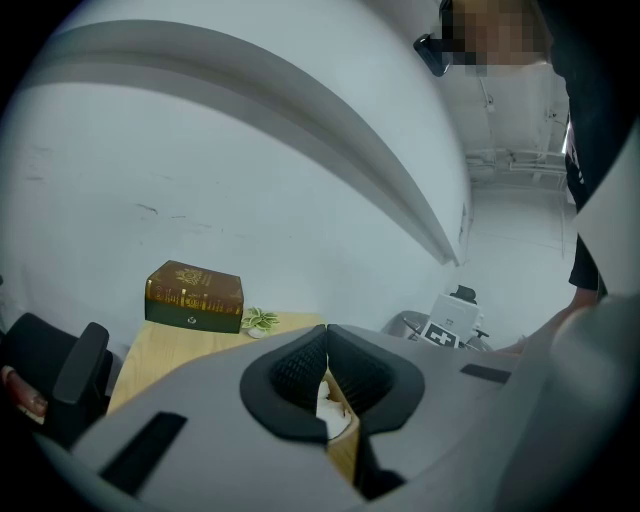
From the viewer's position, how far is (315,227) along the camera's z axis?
58.3cm

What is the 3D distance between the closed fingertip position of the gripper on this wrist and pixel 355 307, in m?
0.789

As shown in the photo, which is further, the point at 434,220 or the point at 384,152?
the point at 434,220

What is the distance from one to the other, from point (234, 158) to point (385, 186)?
75.7 cm

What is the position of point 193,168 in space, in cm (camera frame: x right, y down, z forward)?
(-36.2, -24.1, 31.4)

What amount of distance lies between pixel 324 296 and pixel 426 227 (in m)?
1.160

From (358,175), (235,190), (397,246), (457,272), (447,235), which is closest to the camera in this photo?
(235,190)

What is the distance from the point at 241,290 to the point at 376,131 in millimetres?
684

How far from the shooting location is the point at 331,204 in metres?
0.604

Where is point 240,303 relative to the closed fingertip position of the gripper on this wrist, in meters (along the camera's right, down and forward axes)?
(-0.199, 0.062, 0.208)

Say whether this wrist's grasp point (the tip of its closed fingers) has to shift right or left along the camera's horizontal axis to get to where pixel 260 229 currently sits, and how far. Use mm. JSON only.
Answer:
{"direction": "left", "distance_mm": 208}

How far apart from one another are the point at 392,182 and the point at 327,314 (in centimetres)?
78.8

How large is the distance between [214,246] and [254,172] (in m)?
0.258

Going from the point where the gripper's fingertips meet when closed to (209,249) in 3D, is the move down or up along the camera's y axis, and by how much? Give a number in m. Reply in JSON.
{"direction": "up", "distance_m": 0.067}

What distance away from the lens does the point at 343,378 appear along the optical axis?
84mm

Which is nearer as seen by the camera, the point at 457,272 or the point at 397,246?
the point at 397,246

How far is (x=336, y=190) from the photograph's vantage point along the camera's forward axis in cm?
60.4

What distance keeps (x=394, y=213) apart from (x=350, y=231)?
0.406 metres

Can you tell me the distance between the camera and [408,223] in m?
1.019

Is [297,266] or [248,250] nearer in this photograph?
[248,250]

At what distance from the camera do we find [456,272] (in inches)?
97.35

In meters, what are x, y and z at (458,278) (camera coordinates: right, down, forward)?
(2.813, 0.507, 2.488)

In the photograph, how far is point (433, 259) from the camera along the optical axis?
154.0cm

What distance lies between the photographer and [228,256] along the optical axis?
42.4 cm

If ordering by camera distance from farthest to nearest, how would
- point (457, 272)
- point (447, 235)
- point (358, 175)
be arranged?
point (457, 272), point (447, 235), point (358, 175)

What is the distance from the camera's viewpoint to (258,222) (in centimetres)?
45.7

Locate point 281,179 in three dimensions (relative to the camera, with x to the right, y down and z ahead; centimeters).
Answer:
(-13.8, -25.1, 47.0)
